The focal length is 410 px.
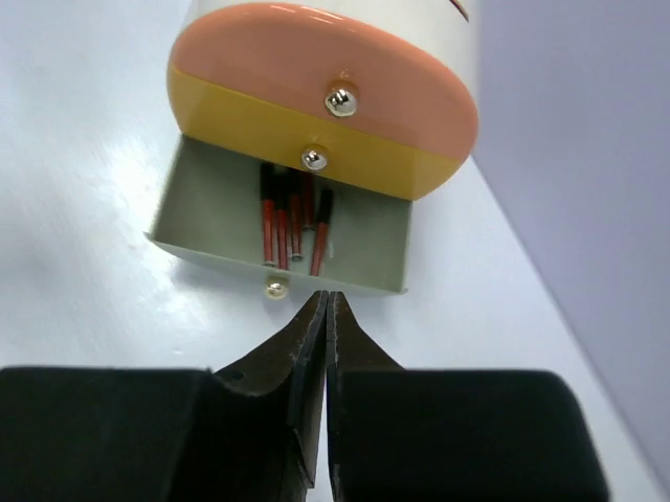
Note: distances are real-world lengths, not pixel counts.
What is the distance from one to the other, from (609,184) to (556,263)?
0.410ft

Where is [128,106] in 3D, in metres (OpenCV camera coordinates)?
(-0.224, -0.147, 0.423)

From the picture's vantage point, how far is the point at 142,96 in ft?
1.41

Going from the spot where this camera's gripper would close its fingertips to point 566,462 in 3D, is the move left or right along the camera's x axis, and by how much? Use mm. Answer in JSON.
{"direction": "right", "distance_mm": 22}

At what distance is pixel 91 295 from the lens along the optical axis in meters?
0.37

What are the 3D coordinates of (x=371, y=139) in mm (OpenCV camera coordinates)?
(19, -78, 294)

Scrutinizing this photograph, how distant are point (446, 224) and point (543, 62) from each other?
0.20 meters

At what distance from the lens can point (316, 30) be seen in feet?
0.70

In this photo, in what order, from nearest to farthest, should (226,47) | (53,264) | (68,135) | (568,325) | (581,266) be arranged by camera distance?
1. (226,47)
2. (53,264)
3. (68,135)
4. (581,266)
5. (568,325)

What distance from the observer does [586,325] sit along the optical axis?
1.614 feet

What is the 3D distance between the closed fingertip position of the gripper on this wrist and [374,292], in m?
0.22

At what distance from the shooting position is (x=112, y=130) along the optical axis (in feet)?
1.35

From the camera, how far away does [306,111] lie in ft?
0.91

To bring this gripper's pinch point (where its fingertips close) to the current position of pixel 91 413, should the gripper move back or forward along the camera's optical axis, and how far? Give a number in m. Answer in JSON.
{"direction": "back", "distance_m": 0.117}

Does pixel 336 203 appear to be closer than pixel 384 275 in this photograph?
No

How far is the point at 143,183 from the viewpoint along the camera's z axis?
408 mm

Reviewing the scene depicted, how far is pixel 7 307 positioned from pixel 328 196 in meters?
0.30

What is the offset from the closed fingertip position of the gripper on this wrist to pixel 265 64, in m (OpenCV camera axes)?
(-0.041, -0.129, 0.096)

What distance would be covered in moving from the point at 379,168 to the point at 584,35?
22.9 centimetres

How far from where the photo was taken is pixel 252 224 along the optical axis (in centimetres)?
41.7

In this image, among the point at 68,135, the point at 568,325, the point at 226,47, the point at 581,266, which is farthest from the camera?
the point at 568,325

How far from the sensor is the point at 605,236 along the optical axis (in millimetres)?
424

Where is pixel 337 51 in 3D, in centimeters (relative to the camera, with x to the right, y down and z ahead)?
(-0.4, -10.8, 22.5)

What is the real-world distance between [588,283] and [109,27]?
1.973ft

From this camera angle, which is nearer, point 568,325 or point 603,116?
point 603,116

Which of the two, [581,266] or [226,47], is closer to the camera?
[226,47]

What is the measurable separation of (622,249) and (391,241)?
241mm
